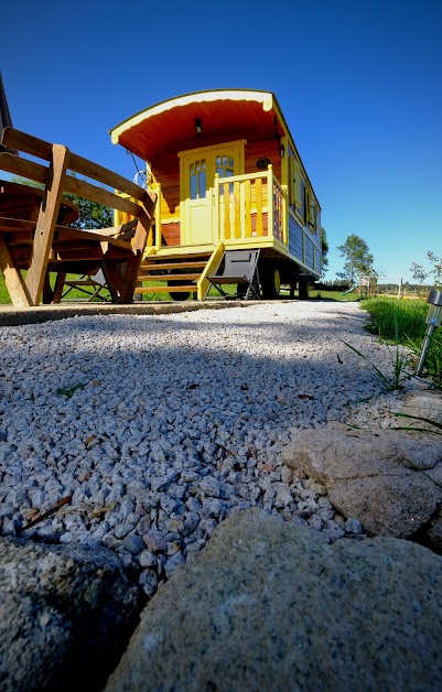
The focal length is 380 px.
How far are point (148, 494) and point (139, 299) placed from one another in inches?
265

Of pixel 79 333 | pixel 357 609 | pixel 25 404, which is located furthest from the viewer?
pixel 79 333

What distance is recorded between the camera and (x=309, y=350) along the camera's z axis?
220cm

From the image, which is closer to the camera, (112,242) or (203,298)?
(112,242)

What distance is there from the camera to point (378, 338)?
2652 millimetres

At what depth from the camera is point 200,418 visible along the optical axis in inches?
48.2

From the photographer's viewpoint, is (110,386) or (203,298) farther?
(203,298)

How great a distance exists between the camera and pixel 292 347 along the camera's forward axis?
226 cm

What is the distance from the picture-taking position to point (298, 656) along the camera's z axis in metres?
0.46

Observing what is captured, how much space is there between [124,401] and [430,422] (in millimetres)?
969

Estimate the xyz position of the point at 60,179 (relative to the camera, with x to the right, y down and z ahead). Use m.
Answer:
(-1.13, -1.17, 2.66)

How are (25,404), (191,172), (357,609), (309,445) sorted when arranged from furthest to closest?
(191,172) > (25,404) > (309,445) > (357,609)

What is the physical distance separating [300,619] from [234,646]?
0.09 metres

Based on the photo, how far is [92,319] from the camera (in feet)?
8.70

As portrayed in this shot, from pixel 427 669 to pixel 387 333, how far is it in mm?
2729

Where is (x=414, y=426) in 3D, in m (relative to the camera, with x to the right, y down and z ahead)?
(0.60, 0.25, 1.18)

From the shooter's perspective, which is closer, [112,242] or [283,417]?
[283,417]

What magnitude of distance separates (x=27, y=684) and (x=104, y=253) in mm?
3515

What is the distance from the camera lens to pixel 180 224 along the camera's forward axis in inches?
327

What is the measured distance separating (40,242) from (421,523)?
2813mm

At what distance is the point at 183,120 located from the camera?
763cm

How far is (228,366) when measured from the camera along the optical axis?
1.80 metres

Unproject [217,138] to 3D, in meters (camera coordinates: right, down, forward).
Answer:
(-0.07, -4.42, 8.06)
